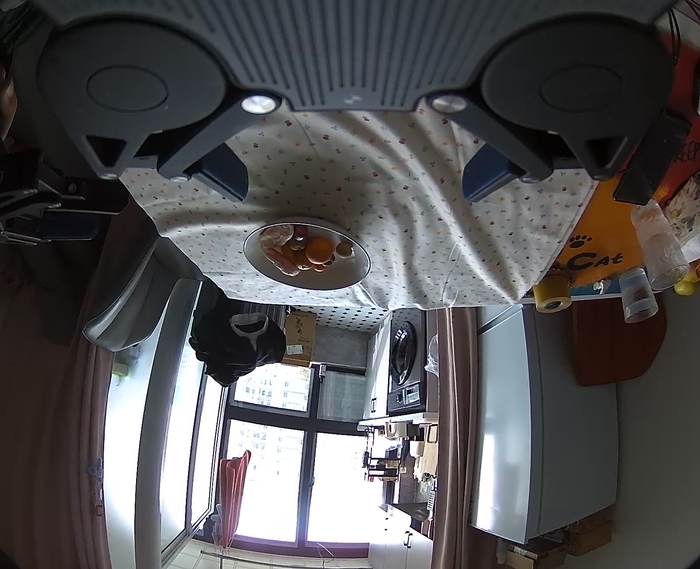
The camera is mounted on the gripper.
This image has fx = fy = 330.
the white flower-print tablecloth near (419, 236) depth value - 0.50 m.
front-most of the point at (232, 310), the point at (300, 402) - The point at (232, 310).
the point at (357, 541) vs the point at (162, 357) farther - The point at (357, 541).
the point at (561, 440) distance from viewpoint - 0.87 m.
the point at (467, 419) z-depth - 1.23 m.
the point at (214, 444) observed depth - 2.32 m.
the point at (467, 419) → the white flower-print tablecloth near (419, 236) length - 1.06 m.
